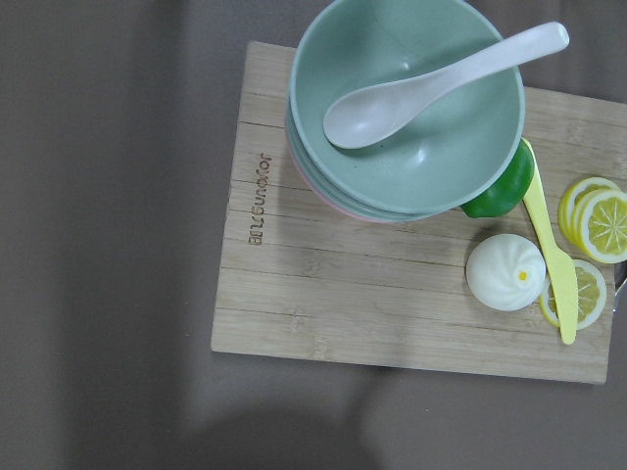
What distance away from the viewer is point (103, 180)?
1.132ft

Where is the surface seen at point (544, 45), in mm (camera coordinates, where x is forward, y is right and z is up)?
(257, 131, 107)

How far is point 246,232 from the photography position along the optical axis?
1.149 ft

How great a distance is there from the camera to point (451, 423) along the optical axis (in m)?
0.375

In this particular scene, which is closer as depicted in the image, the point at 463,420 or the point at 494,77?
the point at 494,77

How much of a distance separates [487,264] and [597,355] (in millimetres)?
140

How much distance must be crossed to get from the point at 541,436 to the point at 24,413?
0.415 metres

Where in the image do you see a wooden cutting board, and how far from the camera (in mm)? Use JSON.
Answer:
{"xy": [391, 323], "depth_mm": 364}

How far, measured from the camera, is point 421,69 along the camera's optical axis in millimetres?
307

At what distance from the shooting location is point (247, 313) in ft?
1.151

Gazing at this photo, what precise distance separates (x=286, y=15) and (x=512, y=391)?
1.186 ft

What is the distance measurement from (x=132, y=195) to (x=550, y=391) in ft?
1.244

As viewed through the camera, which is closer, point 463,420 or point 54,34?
point 54,34

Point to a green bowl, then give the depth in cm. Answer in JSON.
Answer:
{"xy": [430, 147], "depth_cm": 30.8}

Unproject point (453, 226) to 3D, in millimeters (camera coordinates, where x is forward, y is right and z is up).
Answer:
(371, 113, 6)

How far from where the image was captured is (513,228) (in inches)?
14.81

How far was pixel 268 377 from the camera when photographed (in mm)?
359

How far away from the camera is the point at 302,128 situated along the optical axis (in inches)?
9.68

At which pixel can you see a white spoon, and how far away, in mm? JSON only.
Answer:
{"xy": [430, 84], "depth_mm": 278}
